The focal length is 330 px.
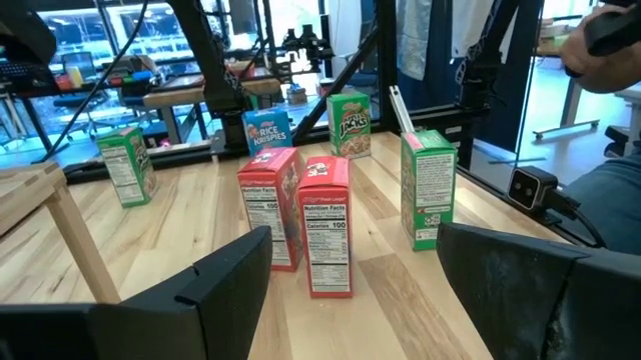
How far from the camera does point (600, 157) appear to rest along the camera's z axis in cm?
254.4

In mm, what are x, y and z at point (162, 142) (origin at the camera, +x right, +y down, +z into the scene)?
(-1321, -334, 2650)

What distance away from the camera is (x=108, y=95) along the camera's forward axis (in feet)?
12.328

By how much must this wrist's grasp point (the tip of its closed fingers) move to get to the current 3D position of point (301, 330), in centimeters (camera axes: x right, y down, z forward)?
(-2.9, 11.2, 17.7)

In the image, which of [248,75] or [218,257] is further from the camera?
[248,75]

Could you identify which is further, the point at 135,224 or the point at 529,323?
the point at 135,224

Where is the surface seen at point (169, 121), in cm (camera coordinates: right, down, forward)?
(-94.0, -37.7, 197.2)

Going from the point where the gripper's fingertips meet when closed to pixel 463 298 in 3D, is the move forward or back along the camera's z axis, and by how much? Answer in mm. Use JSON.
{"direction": "back", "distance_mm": 19}

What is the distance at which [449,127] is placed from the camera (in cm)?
82.6

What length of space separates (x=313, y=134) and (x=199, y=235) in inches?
15.74

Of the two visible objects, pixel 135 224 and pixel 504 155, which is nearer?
pixel 135 224

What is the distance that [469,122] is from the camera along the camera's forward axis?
0.837 m

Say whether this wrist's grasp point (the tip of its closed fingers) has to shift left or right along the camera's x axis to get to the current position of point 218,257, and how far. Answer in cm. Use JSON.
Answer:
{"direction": "left", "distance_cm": 3.6}

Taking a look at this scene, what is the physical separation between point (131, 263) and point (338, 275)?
27.5 cm

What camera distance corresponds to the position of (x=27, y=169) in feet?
0.767

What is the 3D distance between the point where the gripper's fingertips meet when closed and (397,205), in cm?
37.4

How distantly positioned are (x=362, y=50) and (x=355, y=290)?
0.556 m

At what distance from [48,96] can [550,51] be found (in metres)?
4.955

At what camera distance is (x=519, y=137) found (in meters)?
2.547

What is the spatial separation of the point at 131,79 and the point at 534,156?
4.033 m

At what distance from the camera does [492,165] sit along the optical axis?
2600 mm

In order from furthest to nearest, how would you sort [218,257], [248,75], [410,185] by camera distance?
1. [248,75]
2. [410,185]
3. [218,257]

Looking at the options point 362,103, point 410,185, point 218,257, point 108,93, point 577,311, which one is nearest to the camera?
point 577,311

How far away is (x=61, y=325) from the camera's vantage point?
0.035 metres

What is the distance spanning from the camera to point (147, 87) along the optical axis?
11.810 feet

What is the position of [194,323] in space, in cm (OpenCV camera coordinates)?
(-2.3, 2.5, 5.9)

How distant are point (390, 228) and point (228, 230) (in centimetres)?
22.2
